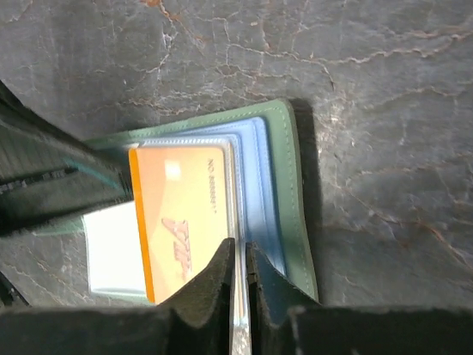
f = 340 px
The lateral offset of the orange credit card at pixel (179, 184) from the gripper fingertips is 0.028 m to the left.
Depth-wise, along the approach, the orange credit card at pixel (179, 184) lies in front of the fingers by 0.029 m.
